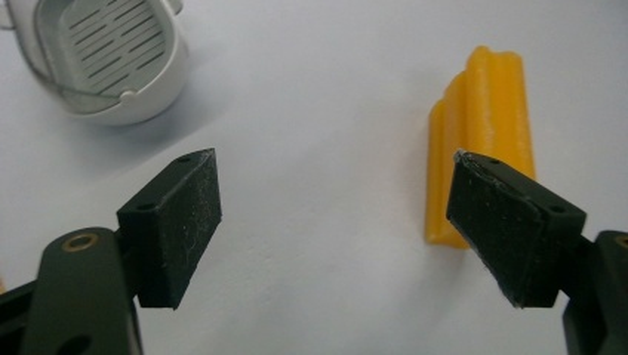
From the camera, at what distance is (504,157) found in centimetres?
16.7

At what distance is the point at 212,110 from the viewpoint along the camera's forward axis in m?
0.237

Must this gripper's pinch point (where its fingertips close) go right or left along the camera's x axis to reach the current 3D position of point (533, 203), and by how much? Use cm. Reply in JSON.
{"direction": "right", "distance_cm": 4.6}

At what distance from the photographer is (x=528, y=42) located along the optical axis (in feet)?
0.948

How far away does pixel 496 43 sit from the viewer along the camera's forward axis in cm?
28.6

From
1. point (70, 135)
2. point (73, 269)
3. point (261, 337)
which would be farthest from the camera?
point (70, 135)

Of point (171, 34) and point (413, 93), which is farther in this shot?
point (413, 93)

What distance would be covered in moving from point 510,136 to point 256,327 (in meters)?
0.174

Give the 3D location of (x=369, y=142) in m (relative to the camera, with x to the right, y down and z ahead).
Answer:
(0.041, -0.026, 0.236)

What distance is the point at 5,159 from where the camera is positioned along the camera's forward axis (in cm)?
21.0

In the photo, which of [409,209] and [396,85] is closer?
[409,209]

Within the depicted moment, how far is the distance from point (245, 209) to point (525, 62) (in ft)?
0.883

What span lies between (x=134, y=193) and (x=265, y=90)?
117 millimetres

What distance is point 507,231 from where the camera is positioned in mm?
79

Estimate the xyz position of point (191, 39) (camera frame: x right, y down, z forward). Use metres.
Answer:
(-0.100, -0.114, 0.262)

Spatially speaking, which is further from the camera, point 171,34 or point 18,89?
point 18,89

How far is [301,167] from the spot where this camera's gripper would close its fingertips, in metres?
0.116

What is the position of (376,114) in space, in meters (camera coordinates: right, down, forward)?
(0.048, -0.048, 0.247)

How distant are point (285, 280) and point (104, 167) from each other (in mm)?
141

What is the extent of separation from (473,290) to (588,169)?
5.48 inches

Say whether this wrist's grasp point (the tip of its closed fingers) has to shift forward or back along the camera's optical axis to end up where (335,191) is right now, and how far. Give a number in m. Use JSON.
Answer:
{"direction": "forward", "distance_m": 0.110}

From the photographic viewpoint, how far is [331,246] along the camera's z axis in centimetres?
20.3

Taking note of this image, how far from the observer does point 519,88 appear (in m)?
0.185

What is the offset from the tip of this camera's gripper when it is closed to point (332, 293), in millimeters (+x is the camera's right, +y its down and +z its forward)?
(6, 74, 84)

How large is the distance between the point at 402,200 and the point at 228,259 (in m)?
0.119

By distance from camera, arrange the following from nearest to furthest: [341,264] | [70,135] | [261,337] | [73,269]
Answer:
[73,269] < [261,337] < [341,264] < [70,135]

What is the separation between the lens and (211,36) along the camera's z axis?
0.870 feet
